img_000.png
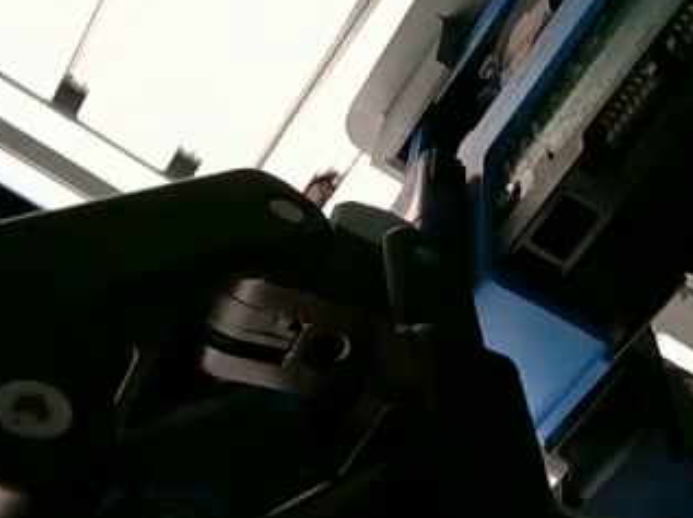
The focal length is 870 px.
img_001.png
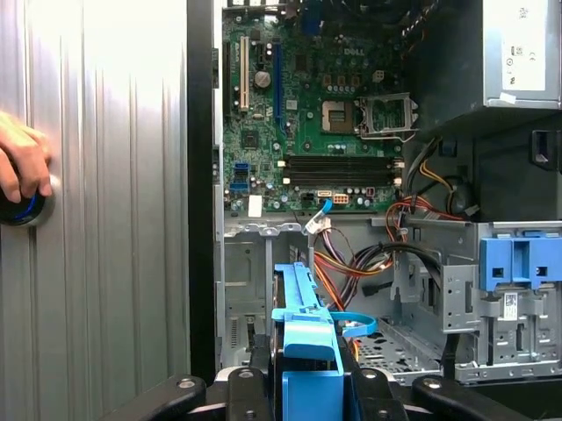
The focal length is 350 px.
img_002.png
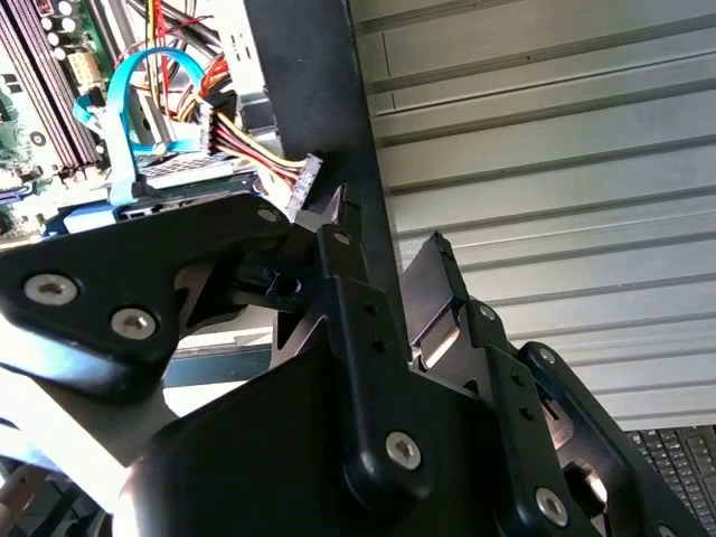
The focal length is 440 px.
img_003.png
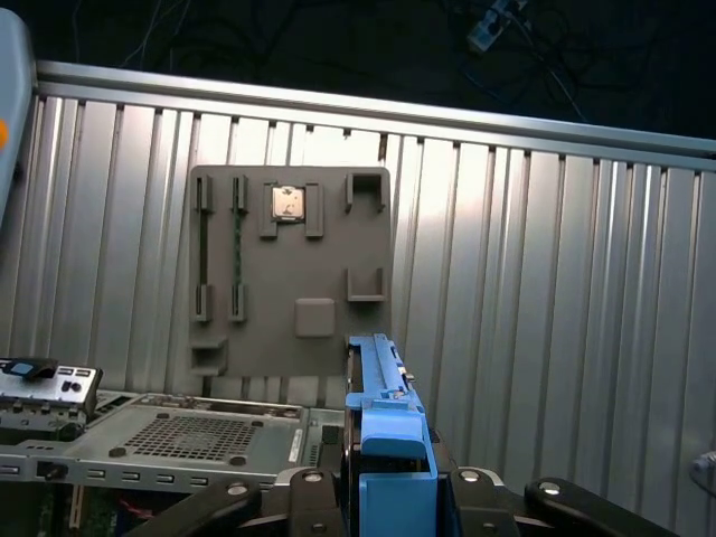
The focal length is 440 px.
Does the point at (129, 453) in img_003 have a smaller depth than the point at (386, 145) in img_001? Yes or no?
Yes.
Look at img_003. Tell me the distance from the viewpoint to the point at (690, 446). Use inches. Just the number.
19.3
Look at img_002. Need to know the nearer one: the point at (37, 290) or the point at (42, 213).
point at (37, 290)
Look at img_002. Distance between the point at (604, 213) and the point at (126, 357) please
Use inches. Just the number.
14.7
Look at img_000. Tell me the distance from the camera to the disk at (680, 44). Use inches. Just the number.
3.9
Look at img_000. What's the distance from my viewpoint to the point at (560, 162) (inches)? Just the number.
4.2
